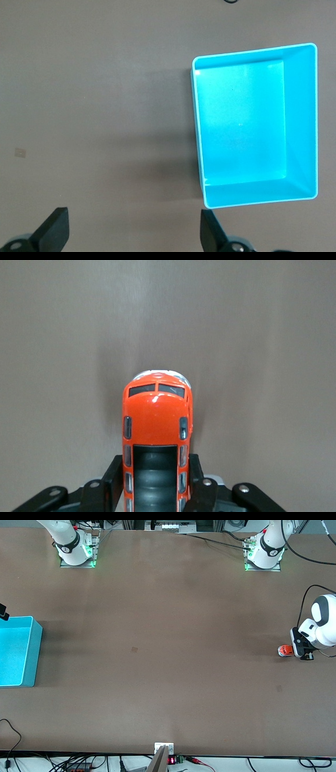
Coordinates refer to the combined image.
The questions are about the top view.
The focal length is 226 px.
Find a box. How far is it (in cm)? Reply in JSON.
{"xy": [196, 126], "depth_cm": 48.4}
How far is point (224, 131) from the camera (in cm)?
55.7
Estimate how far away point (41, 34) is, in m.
0.541
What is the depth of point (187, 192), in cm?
58.1
